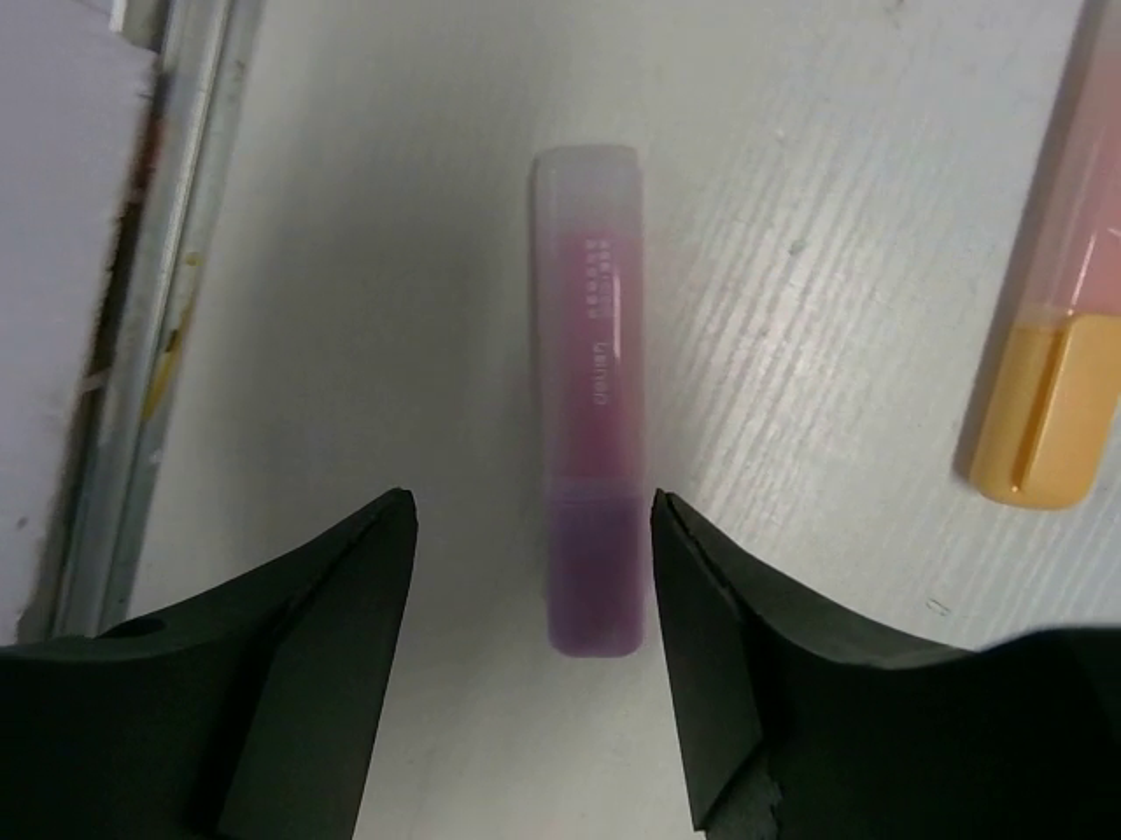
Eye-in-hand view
Tell me if the purple highlighter at (585, 184) is wider than 0.4 inches. yes
What's the depth to the purple highlighter at (585, 184)? 5.9 inches
Give the true size of the purple highlighter at (585, 184) along its longest axis. 4.6 inches
